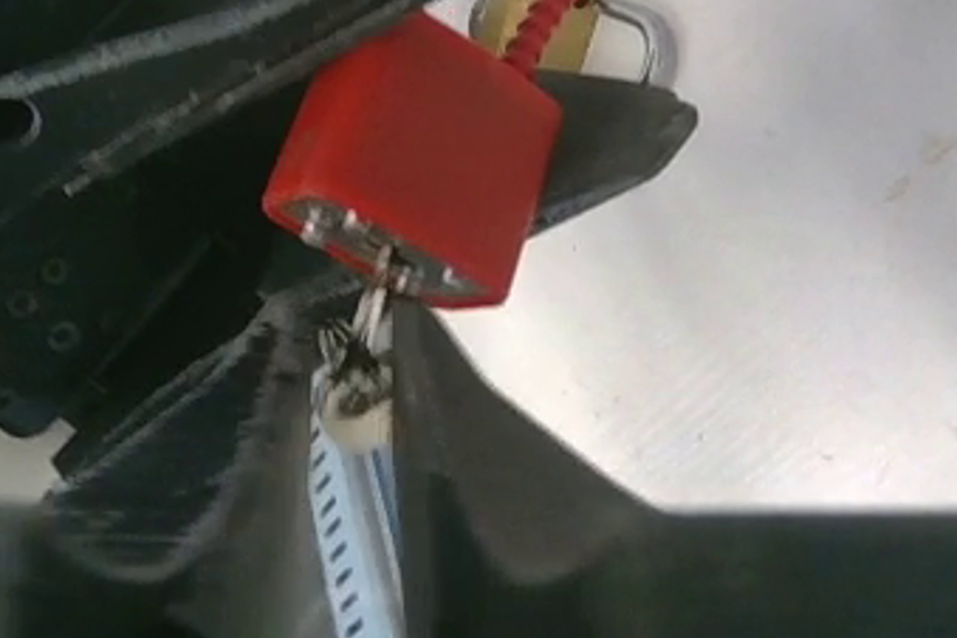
Robot, how far are your fingertips from the key located at (365, 326)? Report lengths in inches.
around 0.3 inches
